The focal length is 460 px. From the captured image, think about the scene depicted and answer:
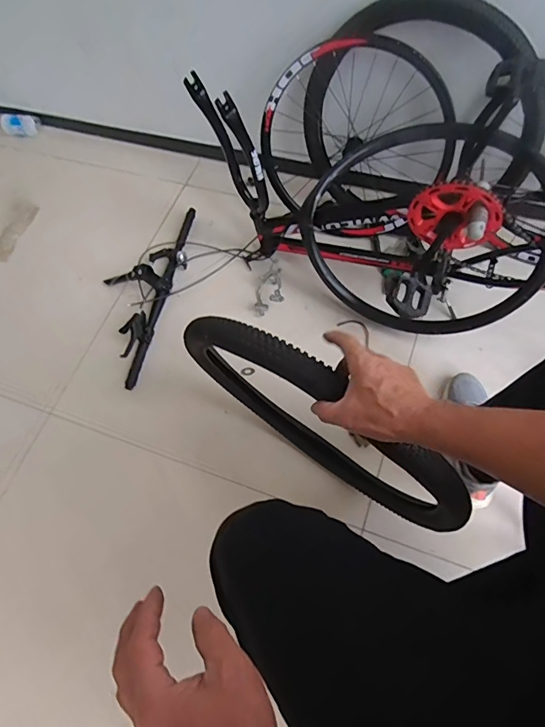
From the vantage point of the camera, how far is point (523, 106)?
35.26 inches

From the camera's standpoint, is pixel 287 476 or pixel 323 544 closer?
pixel 323 544

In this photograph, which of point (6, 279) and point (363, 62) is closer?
point (363, 62)

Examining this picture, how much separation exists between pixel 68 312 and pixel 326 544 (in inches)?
40.46

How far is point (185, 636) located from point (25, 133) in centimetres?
157.5

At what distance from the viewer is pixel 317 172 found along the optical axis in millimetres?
1231

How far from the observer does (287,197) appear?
4.062 ft

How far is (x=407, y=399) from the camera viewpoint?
464 millimetres

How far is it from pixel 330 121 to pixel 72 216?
0.803m

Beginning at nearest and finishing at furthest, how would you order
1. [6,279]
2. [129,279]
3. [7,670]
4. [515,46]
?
[515,46] → [7,670] → [129,279] → [6,279]

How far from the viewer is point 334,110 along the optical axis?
3.532ft

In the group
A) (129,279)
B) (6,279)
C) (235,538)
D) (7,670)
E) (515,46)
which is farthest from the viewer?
(6,279)

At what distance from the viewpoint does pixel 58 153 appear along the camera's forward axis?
58.86 inches

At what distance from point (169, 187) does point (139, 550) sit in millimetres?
1023

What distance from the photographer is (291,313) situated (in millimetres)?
1182

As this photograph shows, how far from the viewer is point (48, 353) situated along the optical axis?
1222mm

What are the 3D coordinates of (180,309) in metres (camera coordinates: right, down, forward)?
(-0.245, -0.144, 1.216)

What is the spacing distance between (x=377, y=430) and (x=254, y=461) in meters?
0.615

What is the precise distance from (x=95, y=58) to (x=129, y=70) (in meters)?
0.110

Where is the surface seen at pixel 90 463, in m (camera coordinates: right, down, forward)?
(-0.416, 0.230, 1.047)

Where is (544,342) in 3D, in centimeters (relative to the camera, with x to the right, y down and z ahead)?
(75.9, -5.9, 127.6)

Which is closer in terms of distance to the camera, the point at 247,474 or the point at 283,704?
the point at 283,704

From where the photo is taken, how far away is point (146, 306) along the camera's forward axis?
1175 mm
